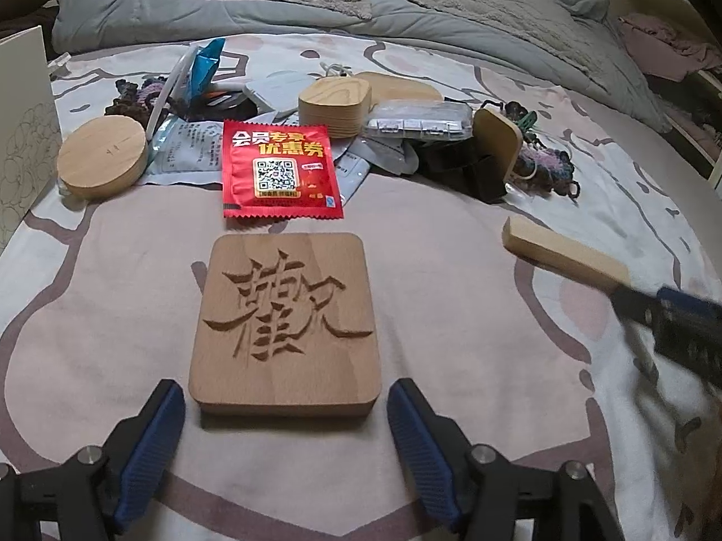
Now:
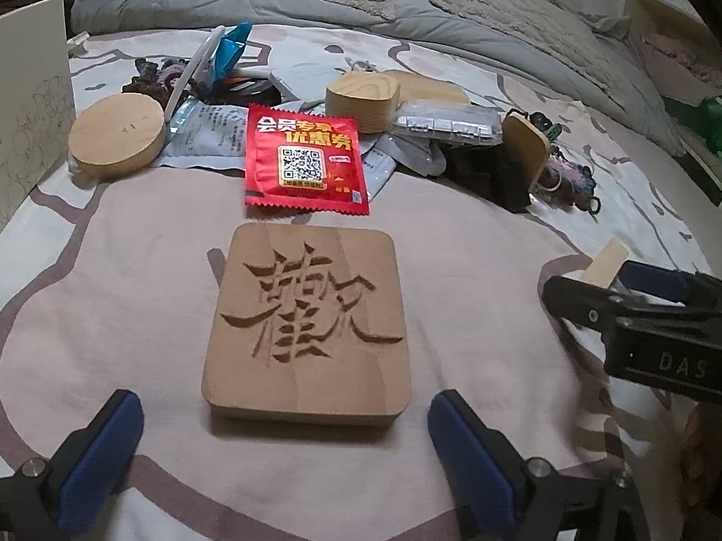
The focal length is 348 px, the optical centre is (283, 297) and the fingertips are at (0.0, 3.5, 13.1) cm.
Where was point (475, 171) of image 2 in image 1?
[447, 167]
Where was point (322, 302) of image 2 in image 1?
[296, 304]
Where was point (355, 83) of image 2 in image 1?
[326, 90]
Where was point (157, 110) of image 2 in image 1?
[138, 131]
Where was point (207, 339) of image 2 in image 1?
[192, 343]
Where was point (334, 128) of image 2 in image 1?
[306, 137]
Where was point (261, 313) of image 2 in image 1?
[240, 317]
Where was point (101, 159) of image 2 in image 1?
[88, 182]
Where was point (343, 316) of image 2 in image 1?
[315, 315]
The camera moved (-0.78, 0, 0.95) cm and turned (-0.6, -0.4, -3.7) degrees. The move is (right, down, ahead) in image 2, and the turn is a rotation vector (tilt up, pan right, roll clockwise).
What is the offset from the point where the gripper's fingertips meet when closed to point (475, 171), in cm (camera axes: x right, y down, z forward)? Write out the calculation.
Match in image 1: (447, 167)
Lens distortion: too large to triangulate
Depth ≈ 18.4 cm
Right of the camera ≈ 12.1 cm
Down from the camera ≈ -7.9 cm
Offset = (right, down, depth) - fingertips = (12.1, -7.9, 18.4) - (0.0, 3.5, 13.1) = (12.1, -11.4, 5.3) cm
Between the fingers? no
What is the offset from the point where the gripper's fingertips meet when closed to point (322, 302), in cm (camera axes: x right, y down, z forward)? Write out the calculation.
Match in image 1: (296, 304)
Lens distortion: small
Corrected for the turn = (296, 304) rotated by (0.6, 0.4, 3.7) degrees = (298, 301)
Shift in x = 298 - 322 = -24 px
Pixels from centre = 298 - 283 = 15 px
Depth = (focal length · move right - pixels from centre · move ahead) / shift = (348 · (-0.78) - 15 · 0.95) / (-24) = (-271.44 - 14.25) / (-24) = -285.69 / (-24) = 11.9 cm
Right of the camera = (x - centre x) · depth / focal length = (322 - 283) · 11.9 / 348 = 1.3 cm
Down from the camera = (y - centre y) · depth / focal length = (302 - 297) · 11.9 / 348 = 0.2 cm
Offset = (right, down, depth) - fingertips = (1.3, 0.2, 11.9) - (0.0, 3.5, 13.1) = (1.3, -3.3, -1.2) cm
Between the fingers? no
